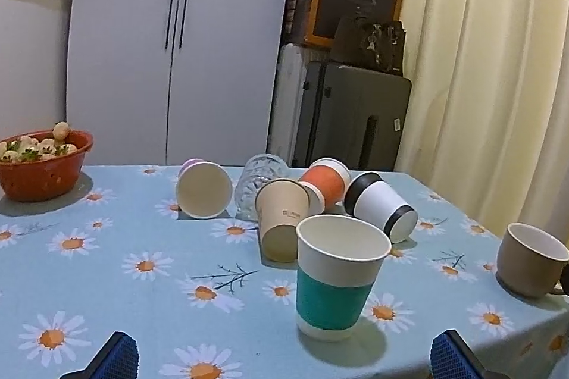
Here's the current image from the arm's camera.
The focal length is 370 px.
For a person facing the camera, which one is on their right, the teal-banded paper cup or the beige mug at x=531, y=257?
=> the teal-banded paper cup
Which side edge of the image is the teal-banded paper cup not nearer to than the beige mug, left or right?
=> right
